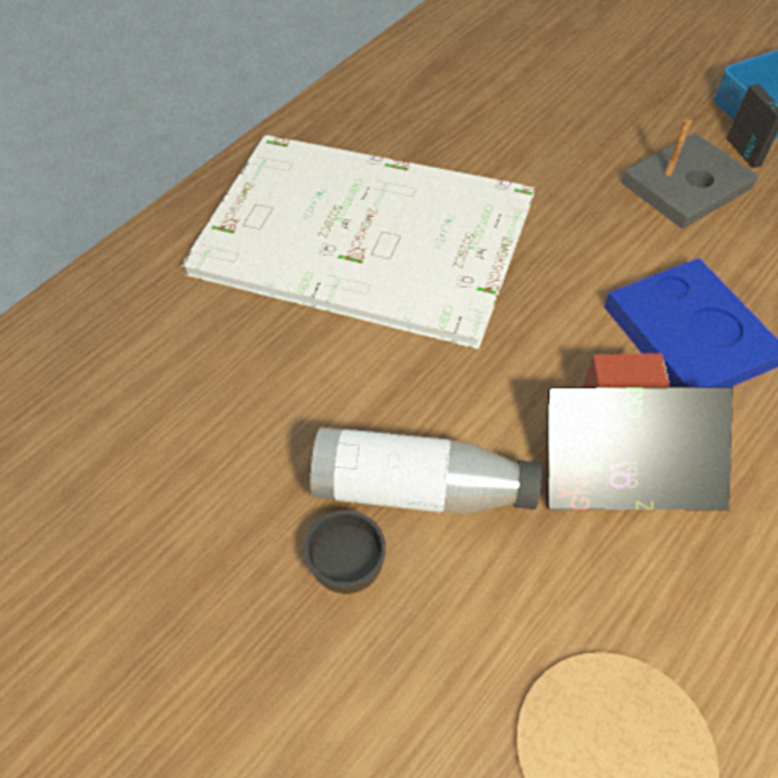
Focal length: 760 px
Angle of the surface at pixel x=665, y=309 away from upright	90°
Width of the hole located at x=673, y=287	1 in
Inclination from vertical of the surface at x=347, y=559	90°
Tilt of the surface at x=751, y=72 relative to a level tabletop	90°
